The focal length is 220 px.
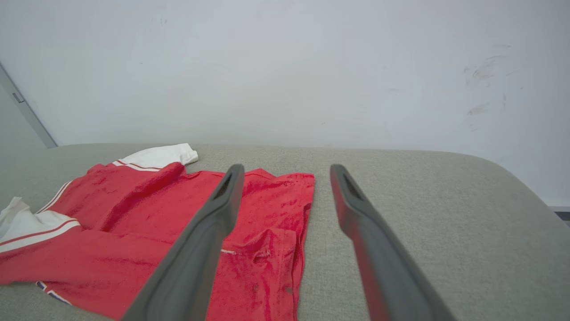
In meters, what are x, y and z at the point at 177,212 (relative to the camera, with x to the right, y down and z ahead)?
(-0.148, 0.076, 0.300)

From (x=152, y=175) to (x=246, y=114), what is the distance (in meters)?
0.329

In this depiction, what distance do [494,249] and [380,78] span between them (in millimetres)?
405

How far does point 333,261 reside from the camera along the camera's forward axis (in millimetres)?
229

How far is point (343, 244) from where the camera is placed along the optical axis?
245mm

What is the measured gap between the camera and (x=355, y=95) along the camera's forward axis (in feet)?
1.780

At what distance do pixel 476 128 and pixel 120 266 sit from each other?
0.760 metres

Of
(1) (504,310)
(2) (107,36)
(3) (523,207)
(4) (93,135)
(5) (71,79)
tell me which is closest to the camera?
(1) (504,310)

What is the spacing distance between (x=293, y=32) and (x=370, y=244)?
52.9 cm

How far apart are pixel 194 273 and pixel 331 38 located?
1.771ft

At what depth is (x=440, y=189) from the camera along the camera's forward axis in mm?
318

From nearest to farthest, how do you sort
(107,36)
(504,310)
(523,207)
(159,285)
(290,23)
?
(159,285), (504,310), (523,207), (290,23), (107,36)

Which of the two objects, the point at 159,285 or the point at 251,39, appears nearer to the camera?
the point at 159,285

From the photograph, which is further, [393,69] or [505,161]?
[505,161]

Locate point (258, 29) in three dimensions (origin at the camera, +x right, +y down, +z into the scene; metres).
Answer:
(-0.058, -0.298, 0.501)

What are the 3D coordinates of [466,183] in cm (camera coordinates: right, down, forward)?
(28.8, 3.9, 33.2)

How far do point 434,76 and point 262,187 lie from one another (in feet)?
1.558

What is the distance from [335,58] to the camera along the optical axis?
1.664ft

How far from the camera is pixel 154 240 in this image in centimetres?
26.0

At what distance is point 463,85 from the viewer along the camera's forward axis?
48.9 cm

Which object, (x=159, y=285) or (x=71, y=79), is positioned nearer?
(x=159, y=285)

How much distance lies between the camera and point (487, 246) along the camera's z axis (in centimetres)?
23.5

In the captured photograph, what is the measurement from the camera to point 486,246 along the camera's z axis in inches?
9.26
